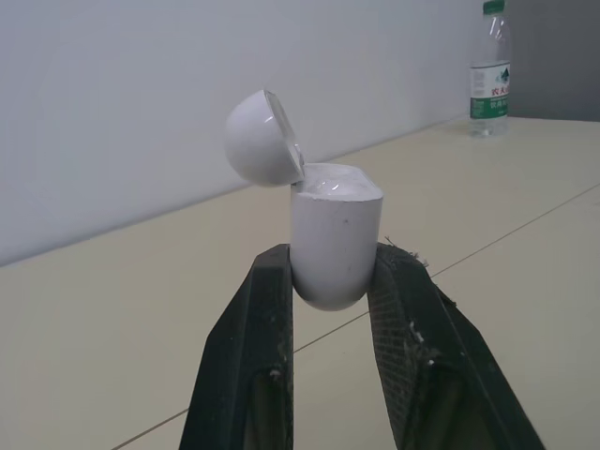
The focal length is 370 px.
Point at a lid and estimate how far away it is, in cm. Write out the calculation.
Position in the image: (263, 154)
Opposite edges: (244, 100), (274, 185)
Size in pixels = sqrt((274 - 244)^2 + (185 - 100)^2) = 90 px
Actual size ≈ 1.8 cm
Distance = focal length * actual size / size in pixels = 370 * 1.8 / 90 = 7.4 cm
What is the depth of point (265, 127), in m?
0.073
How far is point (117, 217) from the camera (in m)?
0.608
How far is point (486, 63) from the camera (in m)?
0.640
